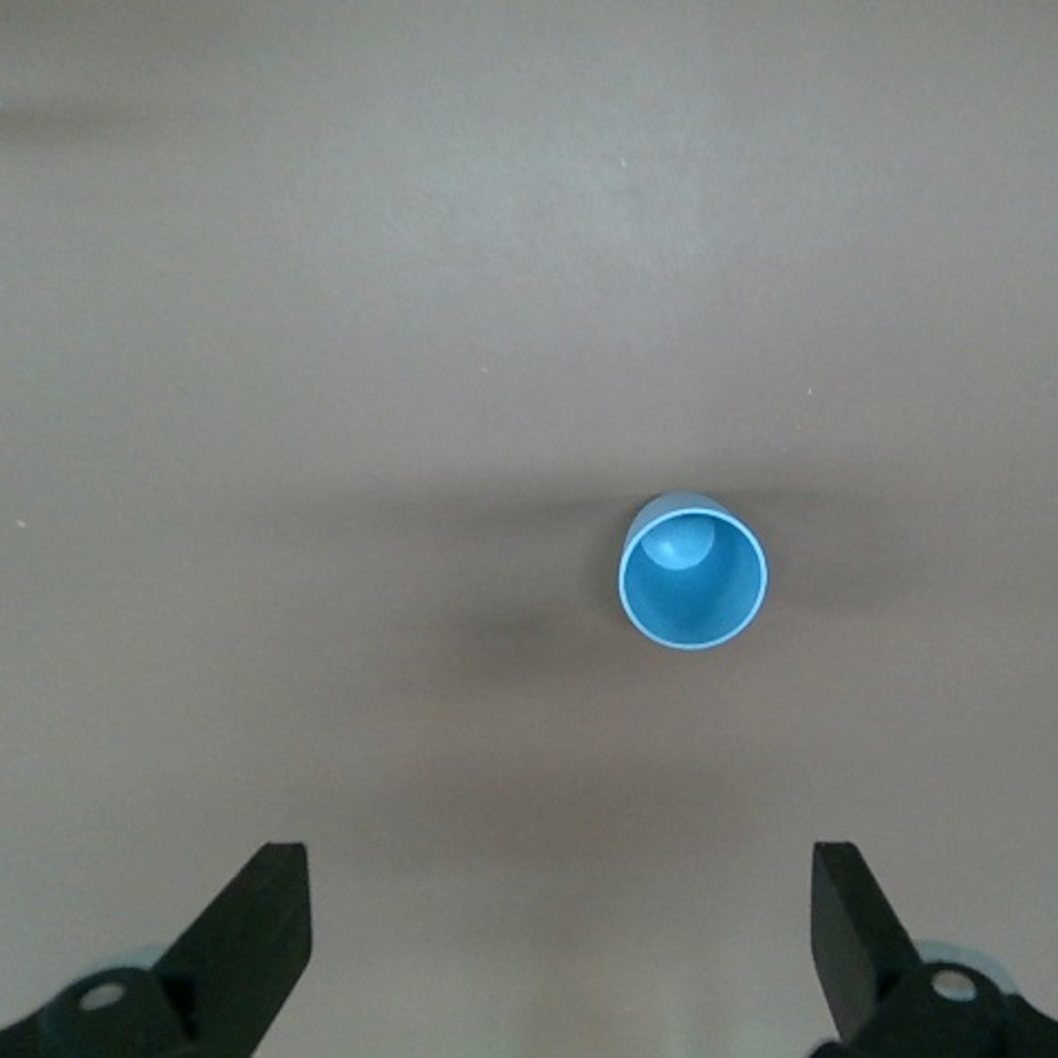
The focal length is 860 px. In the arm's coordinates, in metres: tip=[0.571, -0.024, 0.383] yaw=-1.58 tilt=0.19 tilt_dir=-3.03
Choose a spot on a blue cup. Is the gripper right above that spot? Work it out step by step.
Blue cup: at (691, 560)
Where the gripper would land: (585, 473)
Gap right in the picture ~ 0.065 m
Gap up in the picture ~ -0.056 m
Picture right, in the arm's axes = (cos(yaw), sin(yaw)) = (cos(-1.58), sin(-1.58)) = (-0.009, -1.000)
Picture up, in the arm's axes = (-sin(yaw), cos(yaw)) = (1.000, -0.009)
Move = gap right * picture right + gap up * picture up = 0.065 * (-0.009, -1.000) + (-0.056) * (1.000, -0.009) = (-0.057, -0.064) m
Target = tip + move = (0.571, -0.024) + (-0.057, -0.064) = (0.514, -0.088) m
Distance to move = sqrt((-0.057)**2 + (-0.064)**2) = 0.086 m
Lined up (within 0.02 m)? 0.086 >= 0.02, so no
